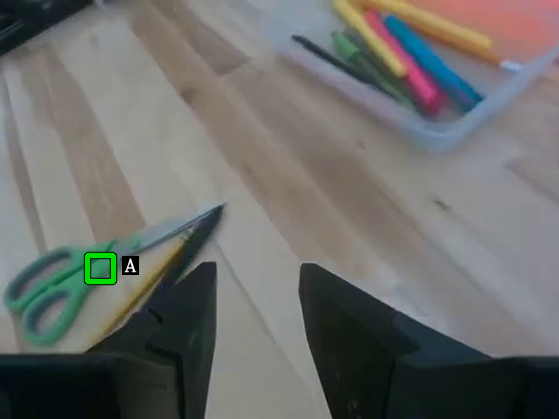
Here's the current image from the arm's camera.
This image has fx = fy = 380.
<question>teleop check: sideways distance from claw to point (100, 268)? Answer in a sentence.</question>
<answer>Lining my fingers up with point (100, 268) takes a sideways move of 108 millimeters left.</answer>
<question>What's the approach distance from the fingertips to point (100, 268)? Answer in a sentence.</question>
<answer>Measured along the approach axis, the fingertips are short of point (100, 268) by 171 millimeters.</answer>
